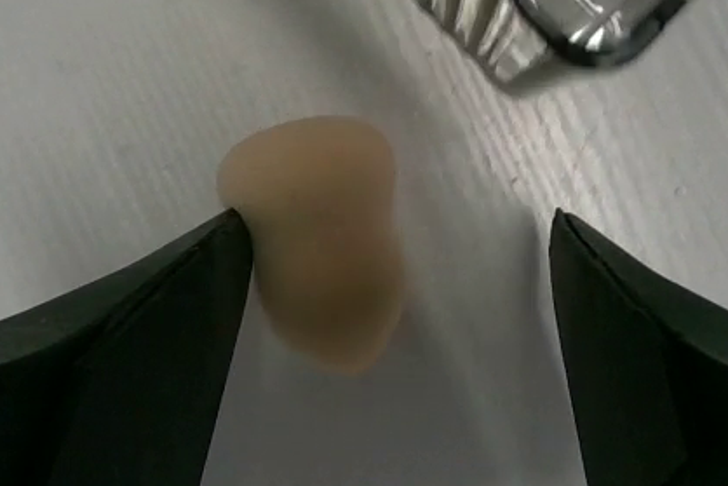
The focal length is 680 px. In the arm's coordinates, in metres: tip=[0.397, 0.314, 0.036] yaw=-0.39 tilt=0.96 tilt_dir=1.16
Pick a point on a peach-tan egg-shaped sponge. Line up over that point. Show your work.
Peach-tan egg-shaped sponge: pixel (307, 182)
Where the gripper would land: (400, 226)
Error right in the image ≈ -0.022 m
Error up in the image ≈ 0.011 m
Image right, in the arm's axes = (cos(yaw), sin(yaw)) = (cos(-0.39), sin(-0.39)) = (0.925, -0.380)
Image up, in the arm's axes = (-sin(yaw), cos(yaw)) = (0.380, 0.925)
Move = error right * image right + error up * image up = -0.022 * (0.925, -0.380) + 0.011 * (0.380, 0.925) = (-0.016, 0.019) m
New position = tip + move = (0.397, 0.314) + (-0.016, 0.019) = (0.381, 0.333) m
Distance to move = sqrt((-0.016)^2 + 0.019^2) = 0.025 m
Already lined up (within 0.02 m)? 0.025 >= 0.02, so no
